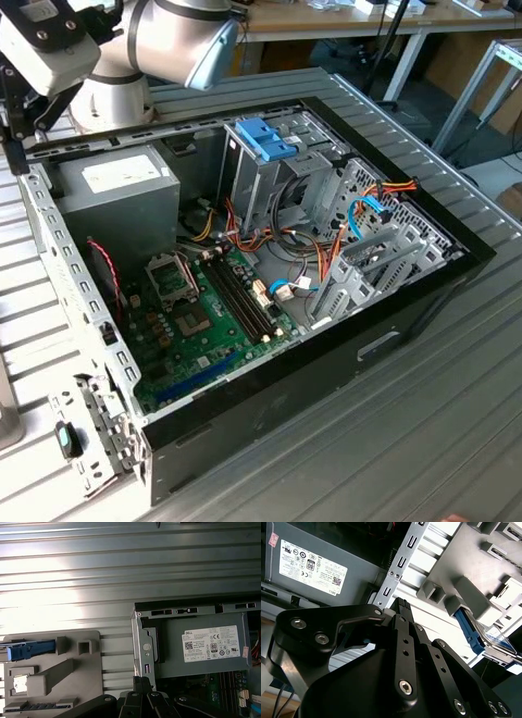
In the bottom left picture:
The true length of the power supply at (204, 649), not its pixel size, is 0.118 m.
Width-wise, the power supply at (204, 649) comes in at 0.078 m.
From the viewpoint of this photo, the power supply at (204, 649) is 0.217 m away.
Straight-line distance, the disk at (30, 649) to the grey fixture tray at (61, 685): 0.154 m.
